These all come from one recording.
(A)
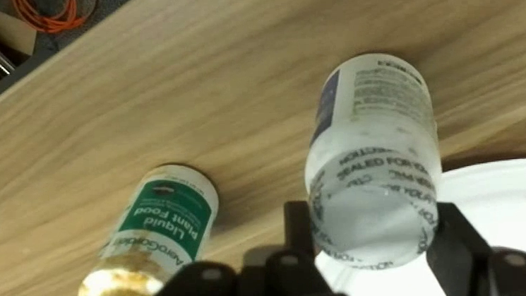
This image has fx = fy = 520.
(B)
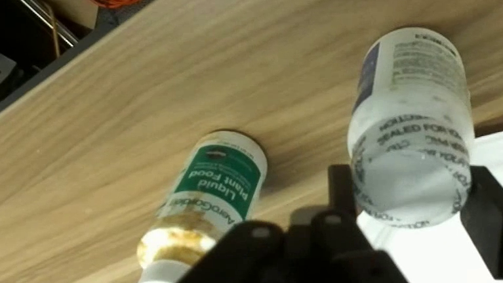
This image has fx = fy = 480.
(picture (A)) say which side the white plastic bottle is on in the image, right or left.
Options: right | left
right

